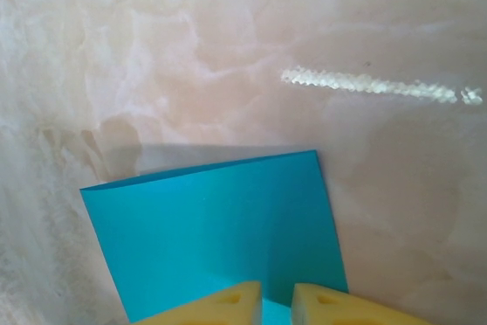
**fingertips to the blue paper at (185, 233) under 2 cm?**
No.

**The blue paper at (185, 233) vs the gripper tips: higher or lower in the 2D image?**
Higher.

